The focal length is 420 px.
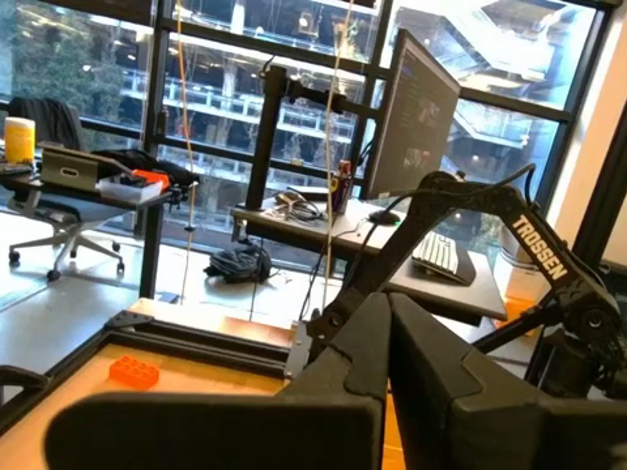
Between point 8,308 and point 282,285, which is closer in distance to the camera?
point 8,308

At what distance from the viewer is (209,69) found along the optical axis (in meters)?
3.465

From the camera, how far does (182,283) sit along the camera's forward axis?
2.934 meters

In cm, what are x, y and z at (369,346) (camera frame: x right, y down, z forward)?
(1.0, 1.9, 7.3)

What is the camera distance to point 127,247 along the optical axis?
345.0 centimetres

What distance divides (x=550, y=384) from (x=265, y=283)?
2.753 m

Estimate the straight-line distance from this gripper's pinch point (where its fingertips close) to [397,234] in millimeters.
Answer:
536

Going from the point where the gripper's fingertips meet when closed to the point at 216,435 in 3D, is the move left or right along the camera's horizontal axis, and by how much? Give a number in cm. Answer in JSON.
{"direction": "left", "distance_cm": 2.7}

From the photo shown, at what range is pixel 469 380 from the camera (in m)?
0.060

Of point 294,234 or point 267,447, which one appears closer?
point 267,447

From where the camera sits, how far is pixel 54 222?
298.8 centimetres

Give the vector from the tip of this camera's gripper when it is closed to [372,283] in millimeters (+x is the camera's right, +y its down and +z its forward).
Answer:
(78, 59, 570)

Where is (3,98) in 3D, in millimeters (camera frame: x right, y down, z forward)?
(-2472, -1091, 3574)

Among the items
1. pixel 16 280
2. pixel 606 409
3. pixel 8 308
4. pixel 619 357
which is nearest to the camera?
pixel 606 409

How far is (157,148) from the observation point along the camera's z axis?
357.9 centimetres

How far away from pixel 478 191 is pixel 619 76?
3083 mm

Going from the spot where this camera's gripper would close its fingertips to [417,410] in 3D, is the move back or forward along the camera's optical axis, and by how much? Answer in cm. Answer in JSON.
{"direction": "back", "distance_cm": 3.5}

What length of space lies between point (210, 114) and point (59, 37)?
1.284 metres

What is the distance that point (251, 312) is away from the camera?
2.719 m

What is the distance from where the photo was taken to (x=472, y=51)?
10.888ft

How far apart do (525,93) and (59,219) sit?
3.633 m

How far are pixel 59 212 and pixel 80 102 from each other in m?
1.095

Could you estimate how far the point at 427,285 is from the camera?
114.0 cm

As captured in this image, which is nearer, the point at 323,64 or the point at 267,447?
the point at 267,447

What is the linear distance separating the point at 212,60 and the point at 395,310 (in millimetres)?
3734

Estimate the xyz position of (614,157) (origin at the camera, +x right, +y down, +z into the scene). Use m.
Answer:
(0.440, -0.114, 0.579)

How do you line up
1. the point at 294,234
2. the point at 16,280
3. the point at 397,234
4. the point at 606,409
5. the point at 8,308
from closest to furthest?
the point at 606,409 → the point at 397,234 → the point at 294,234 → the point at 8,308 → the point at 16,280
